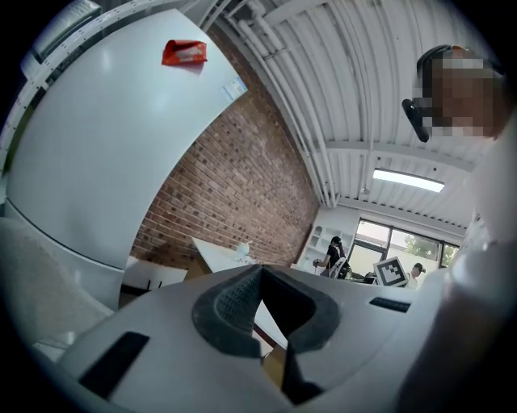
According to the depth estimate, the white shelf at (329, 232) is 2759 mm from the camera.
